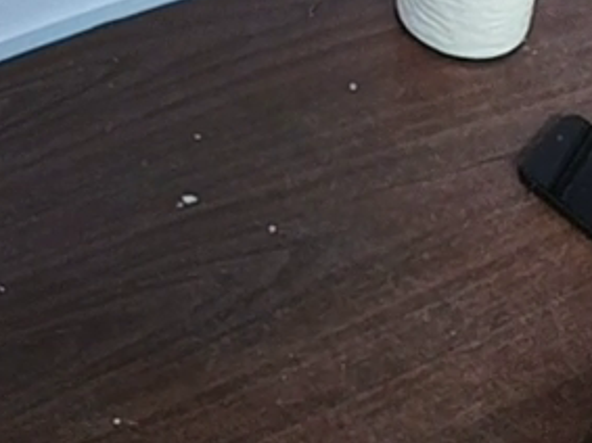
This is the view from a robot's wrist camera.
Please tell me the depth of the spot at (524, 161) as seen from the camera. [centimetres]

The depth is 43.7 centimetres.

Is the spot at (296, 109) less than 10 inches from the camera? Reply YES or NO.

NO

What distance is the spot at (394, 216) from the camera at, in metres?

Roughly 0.424 metres.

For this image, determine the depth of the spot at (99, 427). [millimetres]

357 millimetres, roughly.

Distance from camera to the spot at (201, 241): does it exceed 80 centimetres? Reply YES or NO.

NO

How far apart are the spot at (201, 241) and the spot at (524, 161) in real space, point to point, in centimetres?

About 21.0 centimetres, straight-line.

